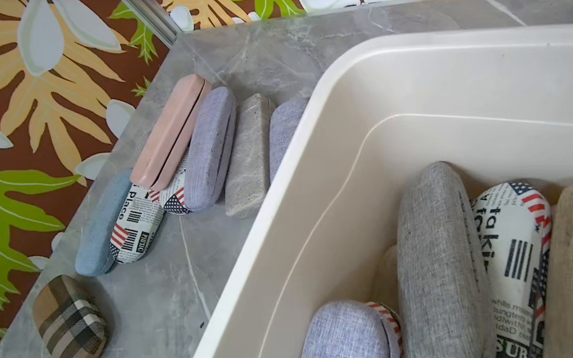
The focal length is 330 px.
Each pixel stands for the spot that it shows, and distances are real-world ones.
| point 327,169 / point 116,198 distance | 433 millimeters. |
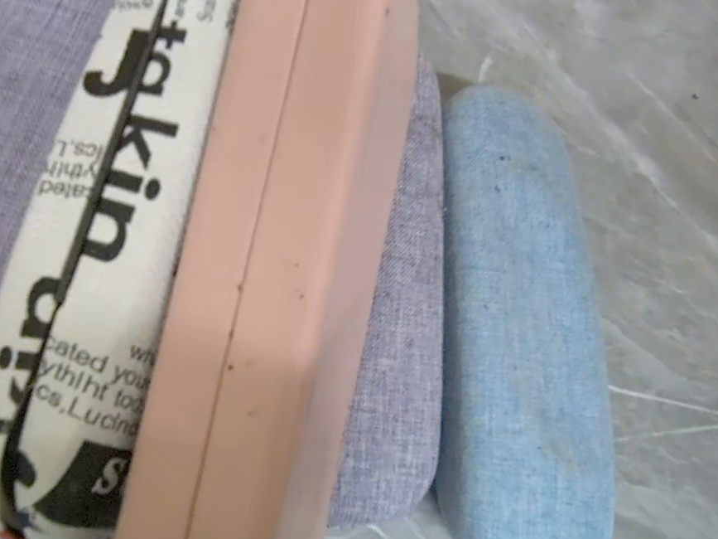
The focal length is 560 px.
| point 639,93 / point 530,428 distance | 170 millimeters. |
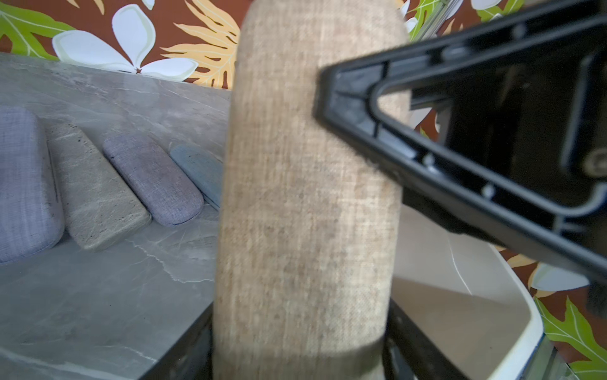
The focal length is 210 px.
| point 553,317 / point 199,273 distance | 753 millimeters. |
